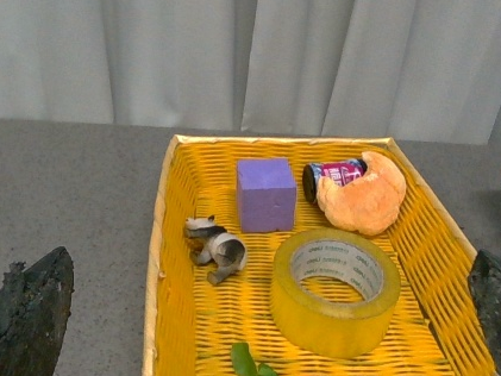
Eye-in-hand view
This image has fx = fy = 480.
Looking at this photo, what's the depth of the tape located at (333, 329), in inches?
14.8 in

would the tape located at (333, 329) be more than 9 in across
No

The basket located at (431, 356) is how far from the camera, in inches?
15.7 in

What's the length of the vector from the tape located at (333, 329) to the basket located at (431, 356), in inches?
3.8 in

